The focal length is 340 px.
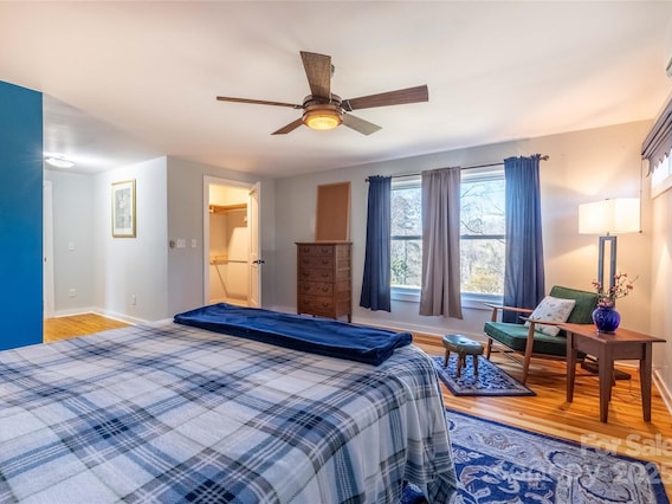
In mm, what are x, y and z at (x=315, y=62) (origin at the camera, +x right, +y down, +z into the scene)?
(-110, -981, 1737)

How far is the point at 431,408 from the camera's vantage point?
1458 millimetres

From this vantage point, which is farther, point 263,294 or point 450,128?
point 263,294

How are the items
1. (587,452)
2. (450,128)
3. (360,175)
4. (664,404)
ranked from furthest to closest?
1. (360,175)
2. (450,128)
3. (664,404)
4. (587,452)

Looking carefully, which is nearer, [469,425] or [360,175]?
[469,425]

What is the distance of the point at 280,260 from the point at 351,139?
9.33ft

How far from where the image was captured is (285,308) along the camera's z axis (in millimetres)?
5873

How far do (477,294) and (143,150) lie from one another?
14.9 feet

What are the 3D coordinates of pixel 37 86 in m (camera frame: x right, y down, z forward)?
(-2.26, -1.25, 2.47)

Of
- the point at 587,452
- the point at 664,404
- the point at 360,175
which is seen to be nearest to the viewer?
the point at 587,452

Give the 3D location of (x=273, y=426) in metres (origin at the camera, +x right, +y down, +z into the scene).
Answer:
(-0.18, 0.49, 0.94)

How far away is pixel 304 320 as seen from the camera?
6.78 feet

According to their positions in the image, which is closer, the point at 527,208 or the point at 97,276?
the point at 527,208

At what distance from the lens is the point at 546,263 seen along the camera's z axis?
377 cm

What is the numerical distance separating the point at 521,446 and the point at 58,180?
677 centimetres

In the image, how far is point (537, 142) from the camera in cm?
380

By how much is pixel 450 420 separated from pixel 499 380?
93 centimetres

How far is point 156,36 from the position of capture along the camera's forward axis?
1916 millimetres

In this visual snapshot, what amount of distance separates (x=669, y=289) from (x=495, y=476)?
2.14 metres

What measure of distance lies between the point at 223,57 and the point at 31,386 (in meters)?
2.02

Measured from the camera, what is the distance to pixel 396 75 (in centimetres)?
240

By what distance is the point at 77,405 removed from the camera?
1036mm

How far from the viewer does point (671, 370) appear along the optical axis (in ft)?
8.53
